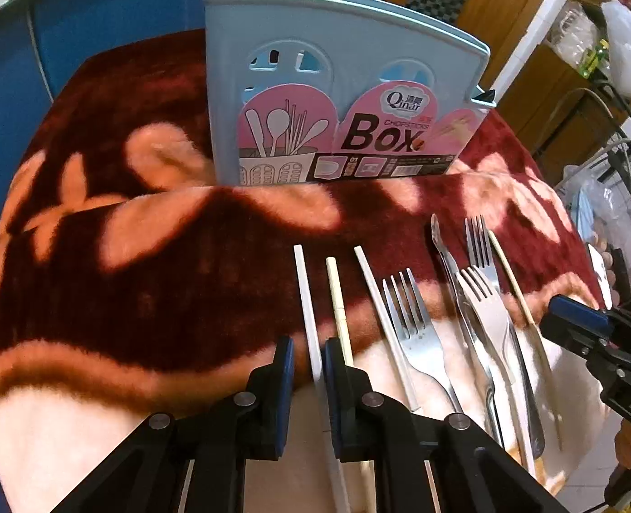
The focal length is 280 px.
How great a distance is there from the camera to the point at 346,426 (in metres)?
0.069

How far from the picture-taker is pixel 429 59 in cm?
10.5

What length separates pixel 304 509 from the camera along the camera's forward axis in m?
0.086

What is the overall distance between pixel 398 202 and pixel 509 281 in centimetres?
9.8

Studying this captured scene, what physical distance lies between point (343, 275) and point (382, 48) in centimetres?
11.2

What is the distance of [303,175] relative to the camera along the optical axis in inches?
6.48

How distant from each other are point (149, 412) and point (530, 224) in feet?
1.011

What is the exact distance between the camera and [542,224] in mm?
207

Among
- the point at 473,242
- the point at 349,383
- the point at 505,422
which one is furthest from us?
the point at 473,242

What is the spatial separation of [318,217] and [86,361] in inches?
5.72

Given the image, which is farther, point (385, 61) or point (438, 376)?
point (438, 376)

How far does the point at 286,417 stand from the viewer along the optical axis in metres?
0.077

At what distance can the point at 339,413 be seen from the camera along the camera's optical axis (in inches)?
2.89

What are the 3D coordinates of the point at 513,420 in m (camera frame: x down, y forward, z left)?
(0.099, 0.119, -0.124)

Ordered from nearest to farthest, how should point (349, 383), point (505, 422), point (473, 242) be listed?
point (349, 383)
point (505, 422)
point (473, 242)

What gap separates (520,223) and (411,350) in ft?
0.545

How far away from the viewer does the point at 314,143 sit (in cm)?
14.3

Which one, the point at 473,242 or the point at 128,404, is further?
the point at 473,242

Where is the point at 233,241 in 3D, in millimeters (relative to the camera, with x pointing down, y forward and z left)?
(-8, 136, 41)

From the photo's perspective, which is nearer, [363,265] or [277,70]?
[277,70]

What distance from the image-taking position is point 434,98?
0.129 m

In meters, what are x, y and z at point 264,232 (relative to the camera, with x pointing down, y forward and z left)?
(-0.012, 0.143, 0.026)
